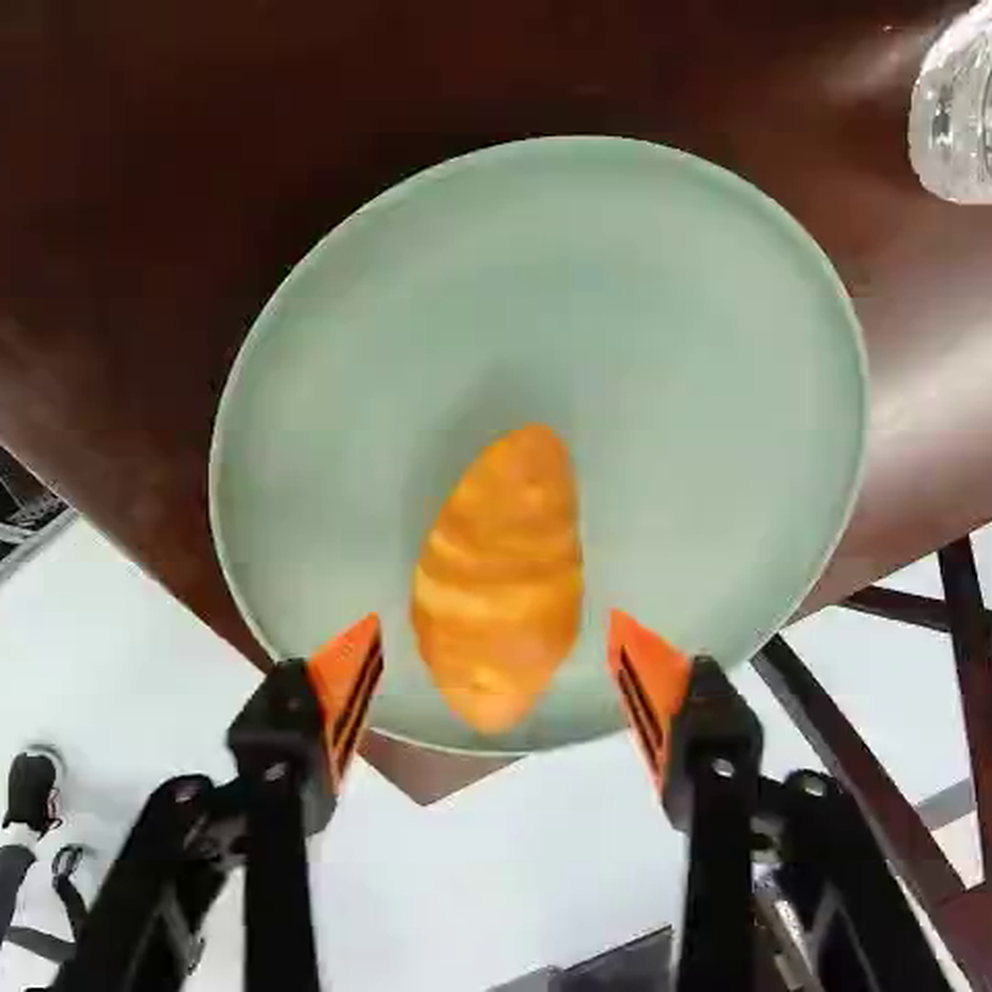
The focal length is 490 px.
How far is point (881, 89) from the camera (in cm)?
15.4
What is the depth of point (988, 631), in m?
0.421
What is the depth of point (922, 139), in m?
0.157
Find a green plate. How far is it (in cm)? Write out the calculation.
Location: (703, 311)
Opposite edges: (240, 607), (836, 274)
Size in pixels = sqrt((836 - 240)^2 + (607 - 274)^2) = 683 px
Physical size ≈ 24.5 cm
Depth = focal length * physical size / size in pixels = 490 * 24.5 / 683 = 17.6 cm
